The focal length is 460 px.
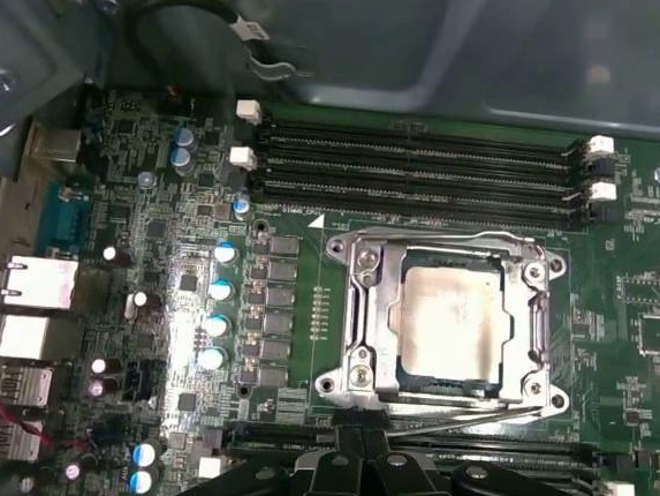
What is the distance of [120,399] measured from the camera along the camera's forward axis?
17.7cm

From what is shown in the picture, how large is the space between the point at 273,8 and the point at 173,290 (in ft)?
0.370

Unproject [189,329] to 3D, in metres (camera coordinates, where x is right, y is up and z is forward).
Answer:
(-0.057, -0.033, 0.184)

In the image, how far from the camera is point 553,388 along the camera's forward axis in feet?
0.608

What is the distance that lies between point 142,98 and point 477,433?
202mm

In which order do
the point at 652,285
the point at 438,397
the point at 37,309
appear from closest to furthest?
the point at 37,309, the point at 438,397, the point at 652,285

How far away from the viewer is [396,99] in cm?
20.4

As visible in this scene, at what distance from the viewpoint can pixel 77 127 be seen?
0.197 m

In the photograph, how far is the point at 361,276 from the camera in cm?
18.9

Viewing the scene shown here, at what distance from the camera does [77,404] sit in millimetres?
176

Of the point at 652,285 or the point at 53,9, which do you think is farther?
the point at 652,285

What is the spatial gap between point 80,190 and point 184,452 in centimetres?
11.5

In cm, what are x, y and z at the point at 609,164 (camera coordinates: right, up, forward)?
(11.7, 3.5, 18.8)

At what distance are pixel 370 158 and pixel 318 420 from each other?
111 millimetres

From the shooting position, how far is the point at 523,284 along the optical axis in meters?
0.188

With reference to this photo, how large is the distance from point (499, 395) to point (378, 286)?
0.211 ft

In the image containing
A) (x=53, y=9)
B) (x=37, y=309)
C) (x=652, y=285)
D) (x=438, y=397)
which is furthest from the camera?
(x=652, y=285)

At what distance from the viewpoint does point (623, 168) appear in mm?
209

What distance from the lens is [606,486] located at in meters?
0.165

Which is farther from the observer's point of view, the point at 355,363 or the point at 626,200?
the point at 626,200

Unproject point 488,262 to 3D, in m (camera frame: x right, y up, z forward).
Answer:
(0.067, -0.006, 0.191)

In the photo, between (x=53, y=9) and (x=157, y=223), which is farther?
(x=157, y=223)

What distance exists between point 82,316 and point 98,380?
2.5cm
